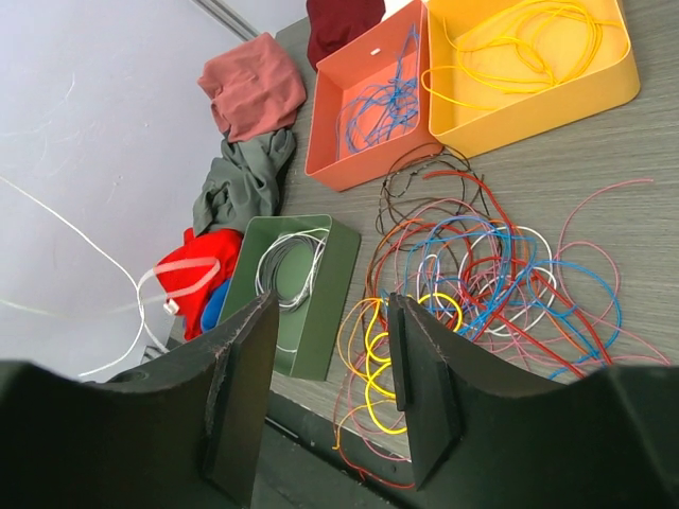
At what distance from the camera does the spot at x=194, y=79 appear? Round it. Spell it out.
eighty-seven centimetres
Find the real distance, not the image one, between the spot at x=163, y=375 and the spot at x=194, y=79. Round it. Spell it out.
ninety-three centimetres
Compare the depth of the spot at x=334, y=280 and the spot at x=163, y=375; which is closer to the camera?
the spot at x=163, y=375
